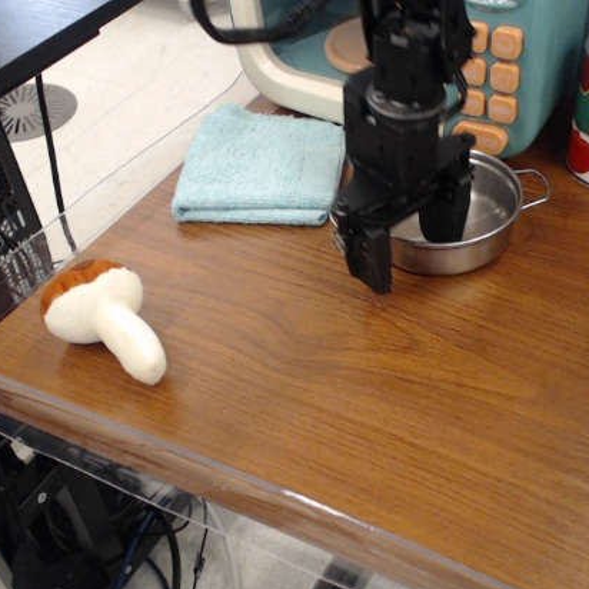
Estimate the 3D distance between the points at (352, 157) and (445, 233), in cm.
7.8
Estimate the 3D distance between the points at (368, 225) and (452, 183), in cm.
6.2
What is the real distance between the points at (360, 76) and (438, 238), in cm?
11.5
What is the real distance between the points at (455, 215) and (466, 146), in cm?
4.0
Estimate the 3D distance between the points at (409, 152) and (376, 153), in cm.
2.2
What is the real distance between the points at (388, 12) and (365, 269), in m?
0.138
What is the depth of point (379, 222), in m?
0.464
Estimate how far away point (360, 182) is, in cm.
45.8
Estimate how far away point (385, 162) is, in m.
0.453
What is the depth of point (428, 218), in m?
0.522
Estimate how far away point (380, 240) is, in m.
0.460
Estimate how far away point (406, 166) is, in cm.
44.6
